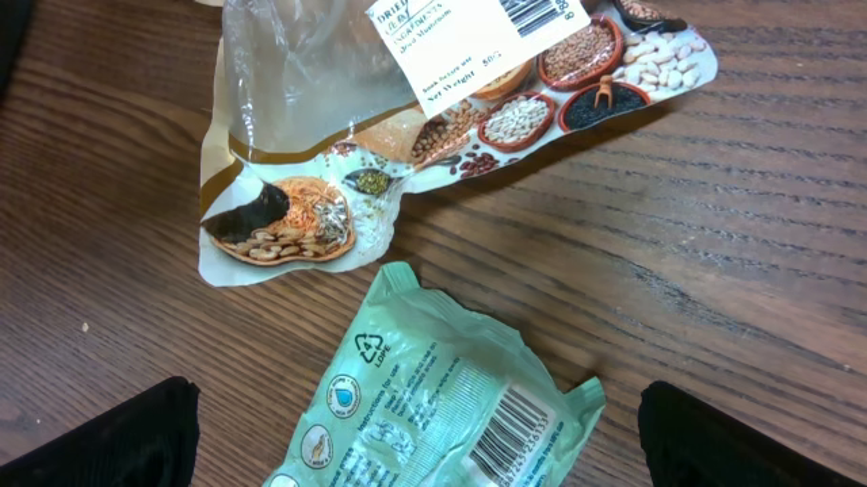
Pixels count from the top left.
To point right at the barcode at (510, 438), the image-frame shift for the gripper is down.
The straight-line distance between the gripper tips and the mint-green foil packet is 3.4 centimetres.
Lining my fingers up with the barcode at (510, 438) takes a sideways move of 2.2 centimetres to the right.
